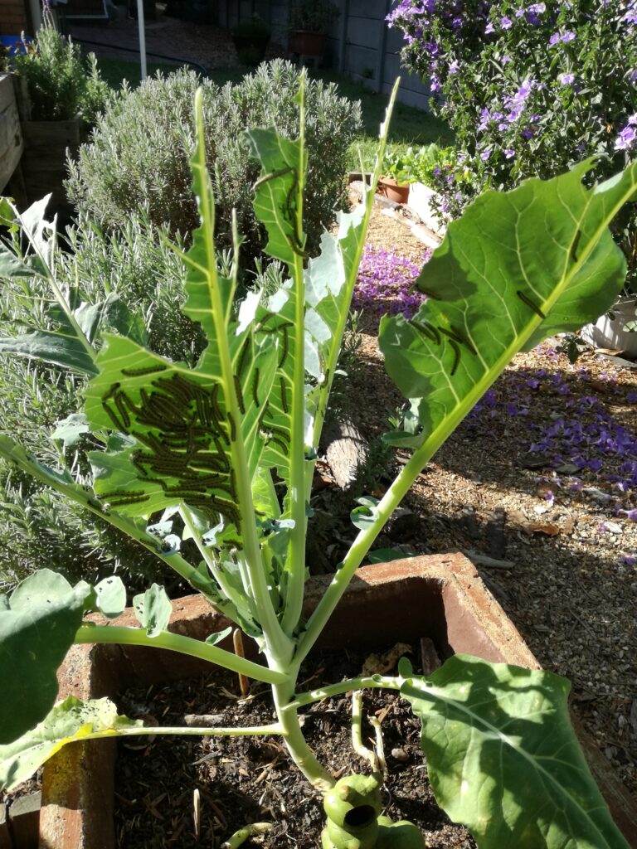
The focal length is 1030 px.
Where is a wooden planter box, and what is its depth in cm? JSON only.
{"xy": [49, 161], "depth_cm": 346.9}
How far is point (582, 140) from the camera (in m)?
2.533
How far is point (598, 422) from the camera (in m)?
2.414
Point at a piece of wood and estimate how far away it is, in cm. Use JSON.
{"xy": [345, 452], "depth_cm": 215.8}
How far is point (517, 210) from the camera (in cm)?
148.1
